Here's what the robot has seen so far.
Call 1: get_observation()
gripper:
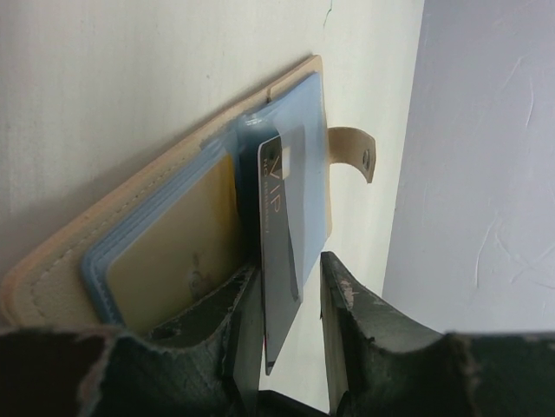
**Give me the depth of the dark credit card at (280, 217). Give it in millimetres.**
Approximately 141 millimeters.

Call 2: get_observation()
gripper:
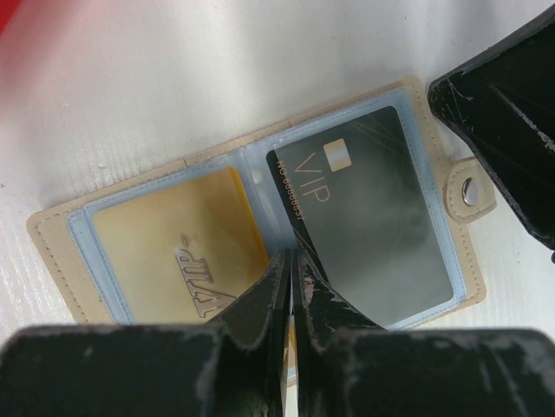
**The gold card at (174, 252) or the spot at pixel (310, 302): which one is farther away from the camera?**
The gold card at (174, 252) is further.

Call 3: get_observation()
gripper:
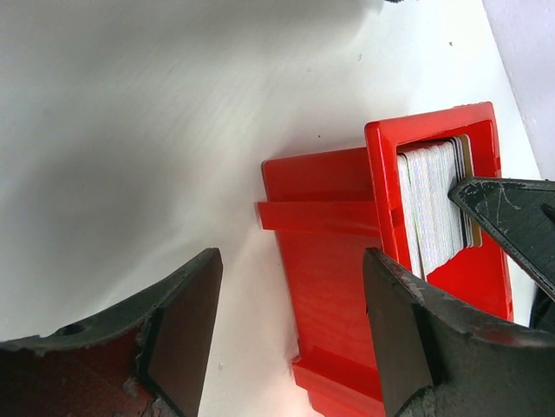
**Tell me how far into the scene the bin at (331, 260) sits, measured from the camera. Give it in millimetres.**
The bin at (331, 260) sits about 171 millimeters away.

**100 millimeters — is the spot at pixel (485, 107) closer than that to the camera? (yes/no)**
No

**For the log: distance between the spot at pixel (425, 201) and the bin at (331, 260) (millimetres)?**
Roughly 49 millimeters.

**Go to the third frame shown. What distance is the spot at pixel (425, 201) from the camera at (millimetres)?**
152 millimeters from the camera.

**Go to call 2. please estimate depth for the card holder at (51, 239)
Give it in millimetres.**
Maybe 142 millimeters.

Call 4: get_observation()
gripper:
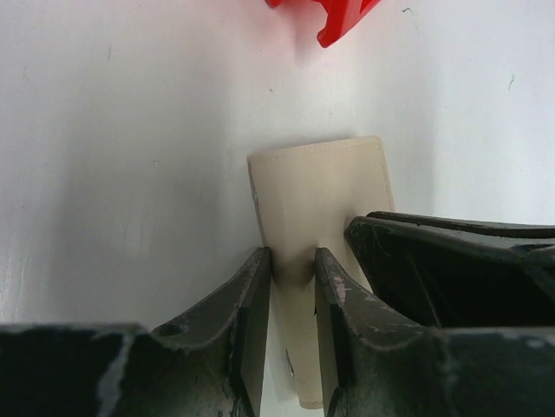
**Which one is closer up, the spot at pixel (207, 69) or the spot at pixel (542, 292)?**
That would be the spot at pixel (542, 292).

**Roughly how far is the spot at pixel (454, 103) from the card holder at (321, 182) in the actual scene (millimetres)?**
Close to 138 millimeters.

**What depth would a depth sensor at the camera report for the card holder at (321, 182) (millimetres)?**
Around 163 millimeters.

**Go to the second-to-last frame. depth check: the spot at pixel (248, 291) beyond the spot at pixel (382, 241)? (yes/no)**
Yes

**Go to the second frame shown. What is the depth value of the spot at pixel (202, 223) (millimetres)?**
143 millimeters, roughly.

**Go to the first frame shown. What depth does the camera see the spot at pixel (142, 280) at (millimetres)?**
Maybe 93 millimeters.

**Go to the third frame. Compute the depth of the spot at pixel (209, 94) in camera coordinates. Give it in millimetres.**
The depth is 174 millimeters.

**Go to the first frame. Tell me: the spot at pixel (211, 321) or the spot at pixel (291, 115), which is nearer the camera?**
The spot at pixel (211, 321) is closer.

